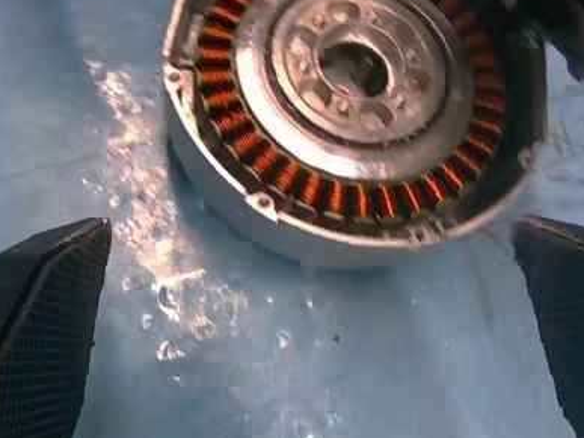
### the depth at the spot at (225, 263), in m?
Around 0.153m.

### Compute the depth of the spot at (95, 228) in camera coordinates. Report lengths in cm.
Maybe 9.7cm.

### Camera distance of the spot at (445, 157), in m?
That's 0.148m.

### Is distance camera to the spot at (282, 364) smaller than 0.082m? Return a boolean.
False

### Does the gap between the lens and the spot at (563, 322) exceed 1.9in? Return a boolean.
True

